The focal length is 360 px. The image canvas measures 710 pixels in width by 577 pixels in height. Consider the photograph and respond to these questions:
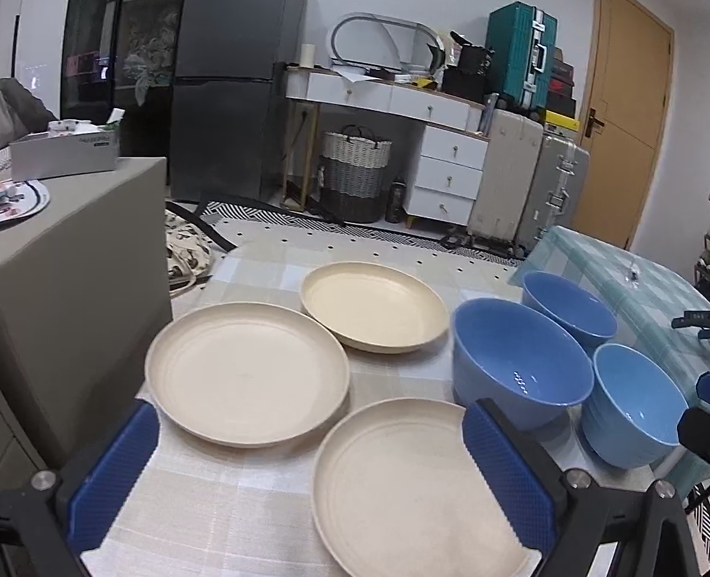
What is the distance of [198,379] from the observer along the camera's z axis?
32.1 centimetres

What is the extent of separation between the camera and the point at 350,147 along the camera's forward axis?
1.647 meters

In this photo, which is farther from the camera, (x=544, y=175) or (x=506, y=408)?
(x=544, y=175)

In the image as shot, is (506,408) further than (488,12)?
No

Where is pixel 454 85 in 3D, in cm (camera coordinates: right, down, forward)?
(52.0, -100.1, 155.6)

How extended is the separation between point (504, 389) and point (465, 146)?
64.45 inches

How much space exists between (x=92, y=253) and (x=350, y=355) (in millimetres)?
338

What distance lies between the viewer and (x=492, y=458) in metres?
0.089

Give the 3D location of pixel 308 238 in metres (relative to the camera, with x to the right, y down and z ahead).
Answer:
(-0.200, -0.217, 1.553)

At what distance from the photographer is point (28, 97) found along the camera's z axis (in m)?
0.584

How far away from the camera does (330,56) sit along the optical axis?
175.1 centimetres

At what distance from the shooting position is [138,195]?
458 mm

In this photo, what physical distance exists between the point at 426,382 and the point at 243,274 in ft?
0.985

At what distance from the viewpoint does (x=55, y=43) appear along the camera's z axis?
1.167m

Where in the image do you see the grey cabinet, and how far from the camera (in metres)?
[18, 280], 0.220 metres

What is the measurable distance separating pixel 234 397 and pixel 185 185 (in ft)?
5.544

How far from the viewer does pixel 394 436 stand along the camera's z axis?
30.4 cm

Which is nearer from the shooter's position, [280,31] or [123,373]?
[123,373]
